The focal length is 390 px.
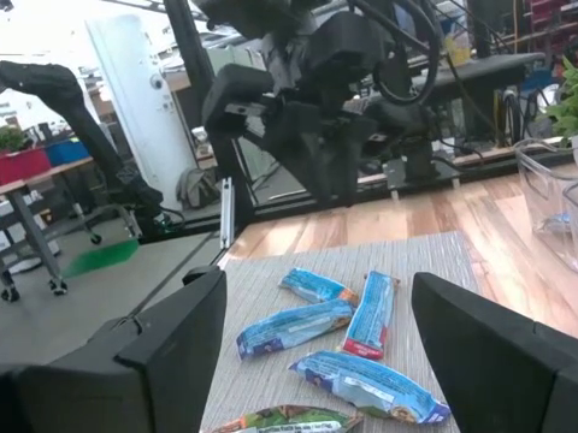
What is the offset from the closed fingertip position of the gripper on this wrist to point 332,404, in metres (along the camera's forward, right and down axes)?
(0.202, 0.026, 0.131)

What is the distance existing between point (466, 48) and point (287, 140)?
4.301 feet

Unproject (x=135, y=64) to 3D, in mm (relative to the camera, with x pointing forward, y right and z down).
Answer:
(3652, -1437, -1425)

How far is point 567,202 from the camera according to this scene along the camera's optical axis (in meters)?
0.307

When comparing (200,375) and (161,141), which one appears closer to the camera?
(200,375)

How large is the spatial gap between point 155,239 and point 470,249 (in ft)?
2.152

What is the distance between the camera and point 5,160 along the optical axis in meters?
2.835

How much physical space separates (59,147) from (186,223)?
301.0cm

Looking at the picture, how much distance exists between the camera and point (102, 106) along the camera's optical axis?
402.2 centimetres

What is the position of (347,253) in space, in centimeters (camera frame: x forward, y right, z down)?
(56.4, 8.3, 5.3)

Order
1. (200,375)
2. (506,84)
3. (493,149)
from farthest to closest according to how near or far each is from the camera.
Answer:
(506,84)
(493,149)
(200,375)

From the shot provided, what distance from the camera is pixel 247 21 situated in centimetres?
33.2

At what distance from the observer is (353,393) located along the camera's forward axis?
0.298m

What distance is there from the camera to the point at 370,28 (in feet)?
0.968

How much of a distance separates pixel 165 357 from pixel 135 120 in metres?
3.930

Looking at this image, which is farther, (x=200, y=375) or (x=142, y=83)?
(x=142, y=83)

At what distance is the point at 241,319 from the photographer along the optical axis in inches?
18.63

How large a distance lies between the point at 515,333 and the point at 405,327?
32.8cm

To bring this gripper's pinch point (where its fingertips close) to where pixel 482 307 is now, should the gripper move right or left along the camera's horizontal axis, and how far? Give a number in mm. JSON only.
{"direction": "right", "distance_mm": 31}

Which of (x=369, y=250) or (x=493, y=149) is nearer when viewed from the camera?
(x=369, y=250)

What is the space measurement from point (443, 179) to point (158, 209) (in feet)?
1.981

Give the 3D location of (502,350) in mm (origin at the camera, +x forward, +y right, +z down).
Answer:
(70, 38, 24)

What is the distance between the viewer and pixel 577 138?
0.527 m

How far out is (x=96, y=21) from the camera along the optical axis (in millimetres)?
3417

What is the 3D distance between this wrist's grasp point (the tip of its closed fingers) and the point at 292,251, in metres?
0.515

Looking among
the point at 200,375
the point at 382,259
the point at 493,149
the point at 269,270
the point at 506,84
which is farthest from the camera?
the point at 506,84

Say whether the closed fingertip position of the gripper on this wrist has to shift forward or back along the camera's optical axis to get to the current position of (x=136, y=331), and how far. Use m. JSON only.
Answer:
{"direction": "back", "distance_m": 0.040}
